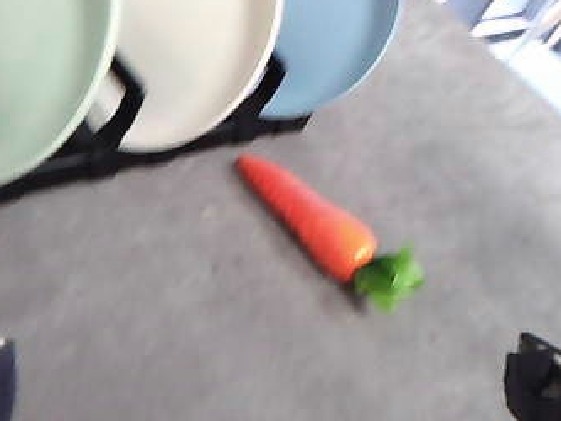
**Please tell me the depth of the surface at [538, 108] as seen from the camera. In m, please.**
Looks like 0.972 m.

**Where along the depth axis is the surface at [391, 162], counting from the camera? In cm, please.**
Looks like 74.3 cm.

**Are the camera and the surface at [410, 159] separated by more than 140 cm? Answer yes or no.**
no

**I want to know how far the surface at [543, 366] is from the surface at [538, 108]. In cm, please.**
Estimated: 91.0 cm.

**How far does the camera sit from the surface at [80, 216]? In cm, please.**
Around 52.2 cm.

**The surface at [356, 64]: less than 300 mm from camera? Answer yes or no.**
no

